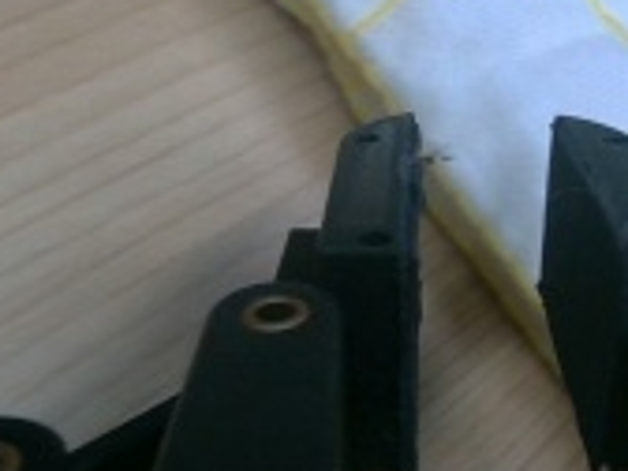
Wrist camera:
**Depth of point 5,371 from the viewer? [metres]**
About 0.113 metres from the camera.

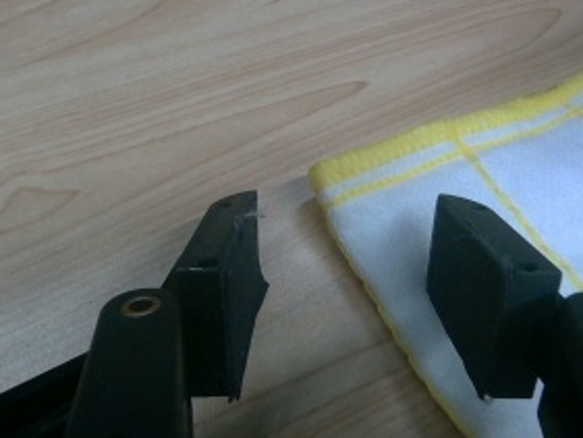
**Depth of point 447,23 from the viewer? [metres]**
About 0.165 metres from the camera.

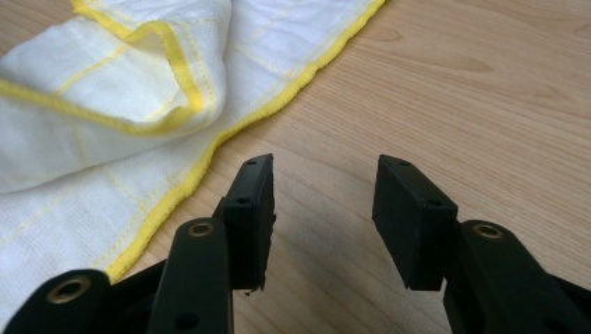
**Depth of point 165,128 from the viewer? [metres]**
About 0.124 metres from the camera.

